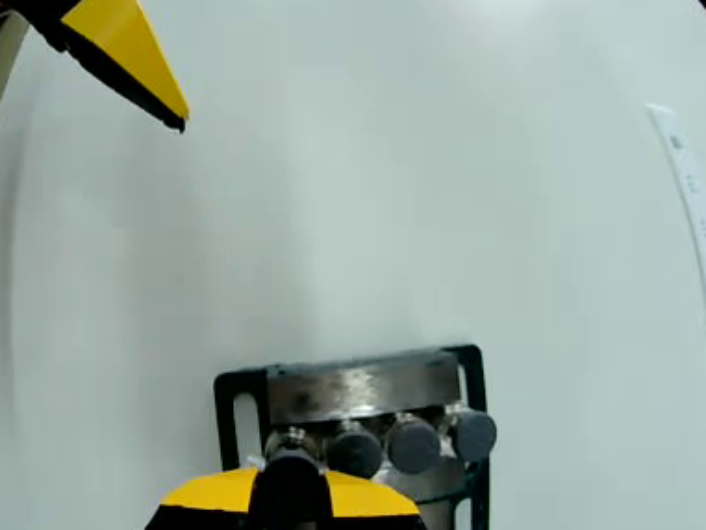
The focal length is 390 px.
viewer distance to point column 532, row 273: 219 mm
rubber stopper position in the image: column 291, row 473
